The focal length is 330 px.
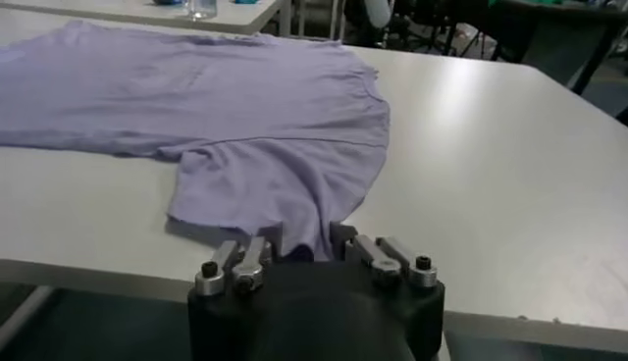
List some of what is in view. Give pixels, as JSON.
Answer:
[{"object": "cloth", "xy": [246, 109]}]

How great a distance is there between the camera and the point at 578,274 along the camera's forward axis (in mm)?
242

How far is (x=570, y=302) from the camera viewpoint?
8.79 inches

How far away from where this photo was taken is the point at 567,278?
23.8cm

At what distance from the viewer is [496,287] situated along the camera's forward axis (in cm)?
22.8

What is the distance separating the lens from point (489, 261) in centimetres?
24.5
